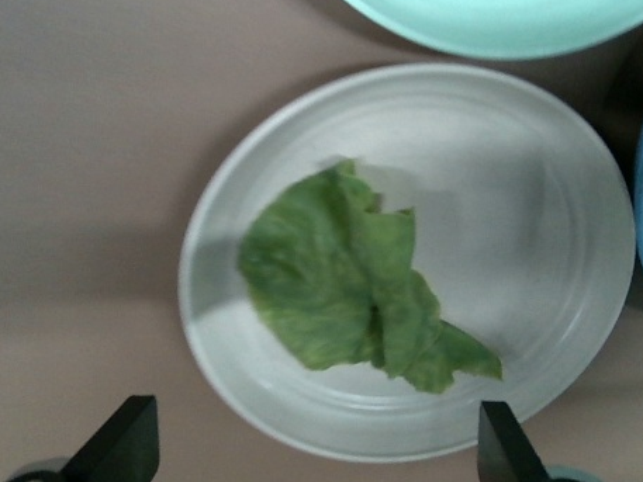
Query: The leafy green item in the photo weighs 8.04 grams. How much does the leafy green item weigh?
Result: It weighs 8.04 grams.
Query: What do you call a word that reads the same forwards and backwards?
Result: A palindrome
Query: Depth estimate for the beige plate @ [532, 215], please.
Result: 24.5 cm
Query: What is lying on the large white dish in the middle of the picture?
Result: It is a green, leafy piece that looks like lettuce.
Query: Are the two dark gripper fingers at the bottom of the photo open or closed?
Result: Open
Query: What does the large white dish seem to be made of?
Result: Plastic or ceramic
